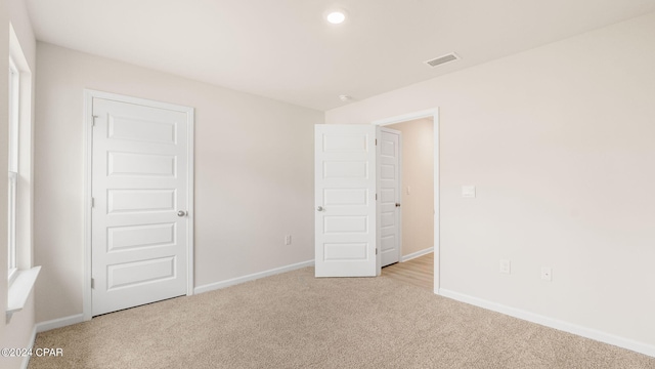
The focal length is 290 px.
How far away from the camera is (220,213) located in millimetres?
3586

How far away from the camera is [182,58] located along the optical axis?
2828 millimetres

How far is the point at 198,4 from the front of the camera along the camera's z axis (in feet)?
6.60

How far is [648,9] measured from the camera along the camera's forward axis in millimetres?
2076

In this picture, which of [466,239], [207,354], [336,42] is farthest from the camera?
[466,239]

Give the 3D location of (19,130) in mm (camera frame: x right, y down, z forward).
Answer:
(-2317, -405, 2203)

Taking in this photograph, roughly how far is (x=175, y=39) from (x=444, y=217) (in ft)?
10.3

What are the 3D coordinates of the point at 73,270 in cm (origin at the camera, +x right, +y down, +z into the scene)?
(-228, 77, 263)

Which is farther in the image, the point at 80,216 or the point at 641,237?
the point at 80,216

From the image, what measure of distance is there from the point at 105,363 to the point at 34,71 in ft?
7.65

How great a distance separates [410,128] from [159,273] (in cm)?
419

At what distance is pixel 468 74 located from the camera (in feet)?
10.0

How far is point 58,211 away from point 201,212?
1.23 metres

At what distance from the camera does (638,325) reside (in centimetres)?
215

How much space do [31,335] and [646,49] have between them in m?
5.05

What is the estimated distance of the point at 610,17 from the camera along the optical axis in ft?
7.10

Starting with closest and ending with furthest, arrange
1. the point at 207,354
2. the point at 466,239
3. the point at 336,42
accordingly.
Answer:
1. the point at 207,354
2. the point at 336,42
3. the point at 466,239

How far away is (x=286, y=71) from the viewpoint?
124 inches

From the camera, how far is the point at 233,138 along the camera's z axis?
3.71 metres

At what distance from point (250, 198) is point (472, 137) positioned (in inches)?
108

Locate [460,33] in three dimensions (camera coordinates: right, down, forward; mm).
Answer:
(1075, -1225, 2373)

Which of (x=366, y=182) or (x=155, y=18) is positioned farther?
(x=366, y=182)

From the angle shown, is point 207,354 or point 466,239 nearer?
point 207,354
